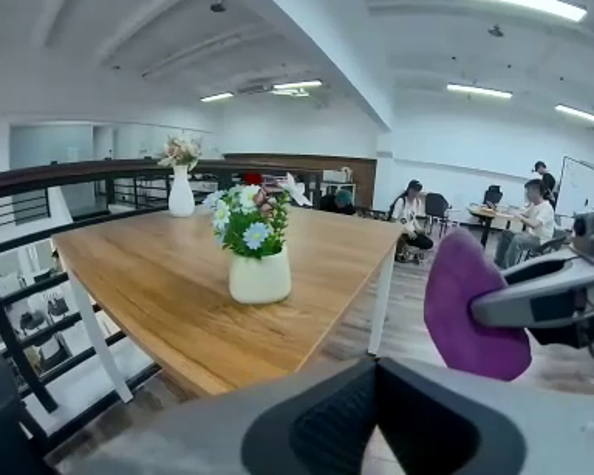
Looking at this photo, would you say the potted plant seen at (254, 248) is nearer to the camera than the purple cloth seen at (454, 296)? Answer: No
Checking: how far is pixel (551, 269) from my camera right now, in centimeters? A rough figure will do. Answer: 13 cm
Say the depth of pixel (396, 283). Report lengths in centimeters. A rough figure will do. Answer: 203 cm
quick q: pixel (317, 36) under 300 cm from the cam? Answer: Yes
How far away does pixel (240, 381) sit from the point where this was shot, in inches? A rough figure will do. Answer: 9 in
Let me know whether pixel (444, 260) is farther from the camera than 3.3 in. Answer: Yes
